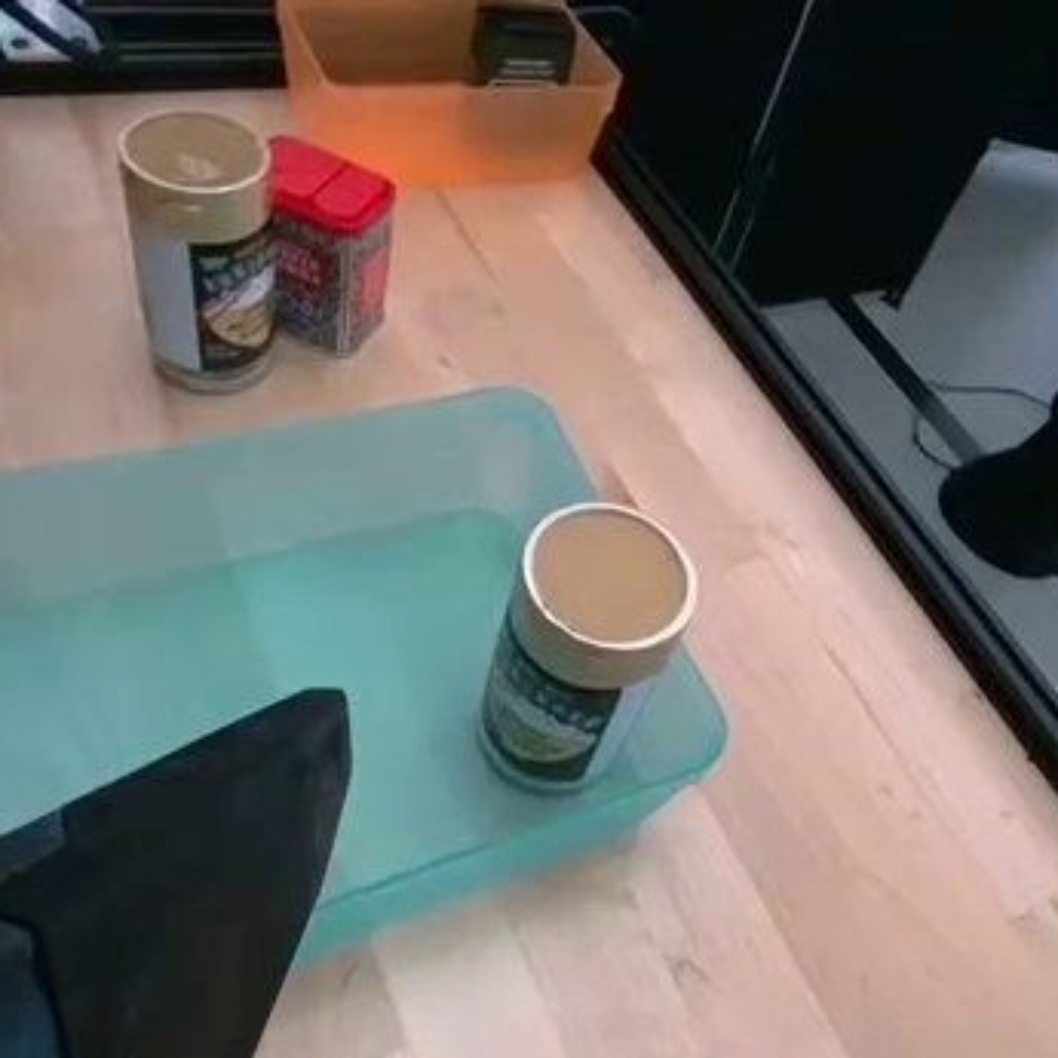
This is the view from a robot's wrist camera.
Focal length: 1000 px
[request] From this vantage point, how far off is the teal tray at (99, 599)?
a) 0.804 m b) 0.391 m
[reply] b
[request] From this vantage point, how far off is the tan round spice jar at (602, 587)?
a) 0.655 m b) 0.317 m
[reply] b
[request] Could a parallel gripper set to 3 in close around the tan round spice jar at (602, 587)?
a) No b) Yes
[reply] b
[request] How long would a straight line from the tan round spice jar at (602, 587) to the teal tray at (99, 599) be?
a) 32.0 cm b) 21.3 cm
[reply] b
